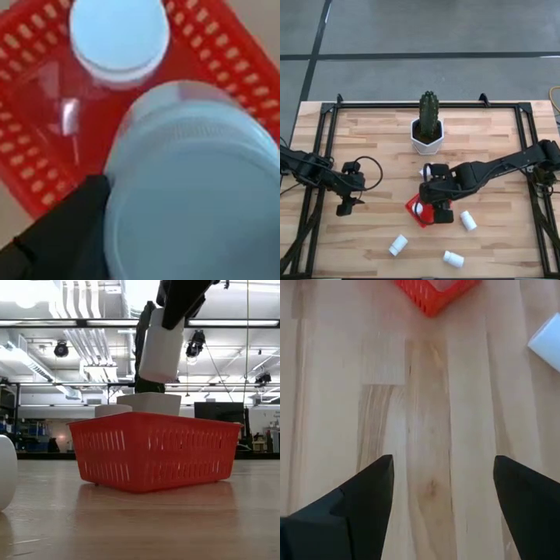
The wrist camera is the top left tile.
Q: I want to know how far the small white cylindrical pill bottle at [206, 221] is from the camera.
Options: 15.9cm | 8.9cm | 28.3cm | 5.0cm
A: 8.9cm
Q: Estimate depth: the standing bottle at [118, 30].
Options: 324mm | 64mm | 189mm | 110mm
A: 189mm
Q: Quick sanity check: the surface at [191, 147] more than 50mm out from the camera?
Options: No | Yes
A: Yes
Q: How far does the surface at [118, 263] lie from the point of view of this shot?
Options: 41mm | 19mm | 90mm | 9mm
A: 90mm
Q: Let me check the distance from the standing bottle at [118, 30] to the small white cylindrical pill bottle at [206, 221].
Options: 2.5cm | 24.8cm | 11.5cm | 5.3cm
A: 11.5cm
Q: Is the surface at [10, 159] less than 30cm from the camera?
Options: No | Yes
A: Yes
